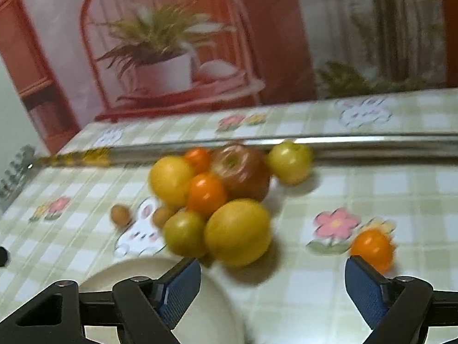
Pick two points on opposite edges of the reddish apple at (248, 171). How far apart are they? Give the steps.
Physical span ≈ 6.1 cm
Endpoints: (210, 170), (272, 173)
Apparent span = √((272 − 210)² + (173 − 170)²) = 62 px
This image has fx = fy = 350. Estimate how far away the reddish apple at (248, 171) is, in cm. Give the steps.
Distance from the camera = focal length × physical span ÷ apparent span = 350 × 6.1 ÷ 62 = 34.4 cm
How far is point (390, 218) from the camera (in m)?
0.302
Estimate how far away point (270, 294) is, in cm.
27.1
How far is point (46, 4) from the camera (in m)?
0.629
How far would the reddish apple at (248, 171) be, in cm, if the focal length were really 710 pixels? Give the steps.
Distance from the camera = focal length × physical span ÷ apparent span = 710 × 6.1 ÷ 62 = 69.9 cm
